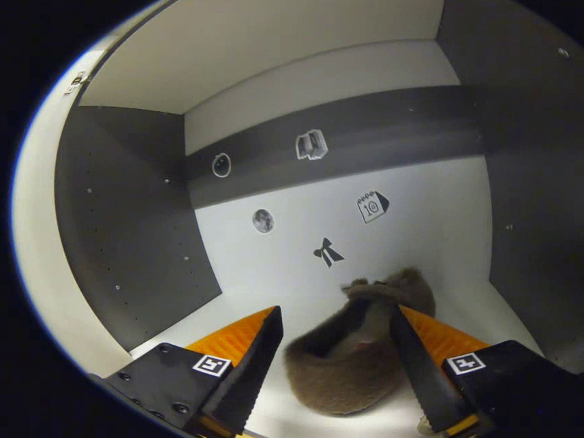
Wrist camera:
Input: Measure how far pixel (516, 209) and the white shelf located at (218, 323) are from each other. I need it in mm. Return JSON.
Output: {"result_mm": 453}
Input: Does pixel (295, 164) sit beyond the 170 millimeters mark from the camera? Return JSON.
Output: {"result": true}
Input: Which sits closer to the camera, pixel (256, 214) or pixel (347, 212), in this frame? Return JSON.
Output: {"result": "pixel (347, 212)"}
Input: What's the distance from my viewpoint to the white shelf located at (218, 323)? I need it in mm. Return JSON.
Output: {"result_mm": 313}
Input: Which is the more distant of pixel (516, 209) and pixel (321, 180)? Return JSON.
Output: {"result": "pixel (321, 180)"}
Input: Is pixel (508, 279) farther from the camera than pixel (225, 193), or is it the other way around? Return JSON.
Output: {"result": "pixel (225, 193)"}
